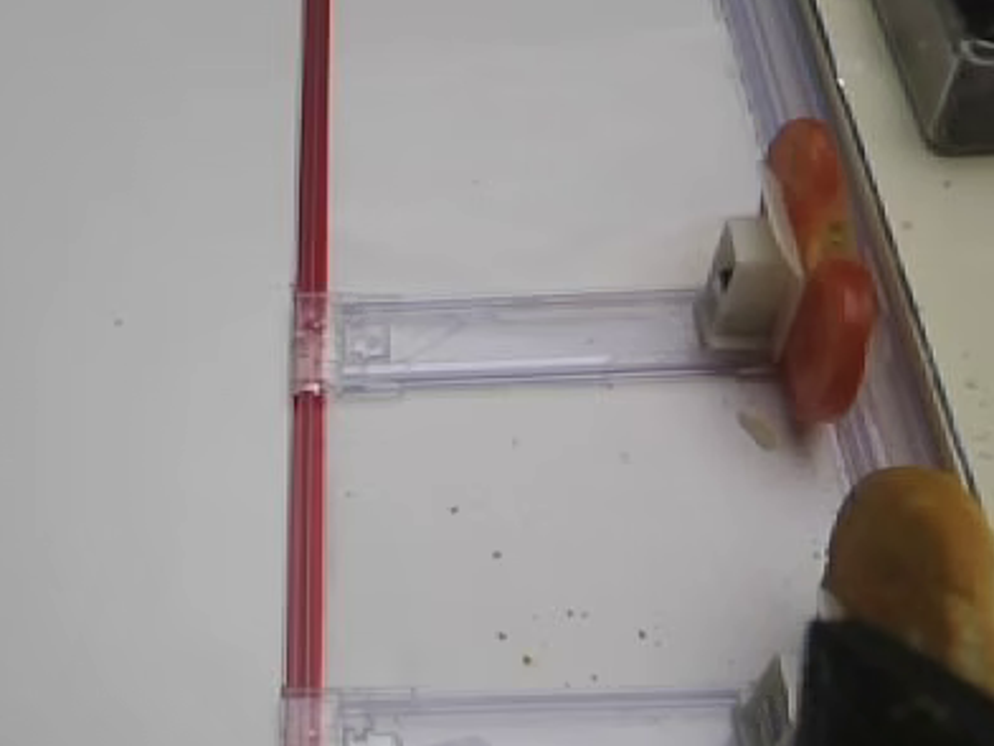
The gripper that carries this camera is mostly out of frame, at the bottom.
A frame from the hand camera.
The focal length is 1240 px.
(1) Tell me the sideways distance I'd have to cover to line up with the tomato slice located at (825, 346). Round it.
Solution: right: 13 centimeters
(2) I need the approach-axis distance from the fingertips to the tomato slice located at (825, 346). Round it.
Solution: ~22 centimeters
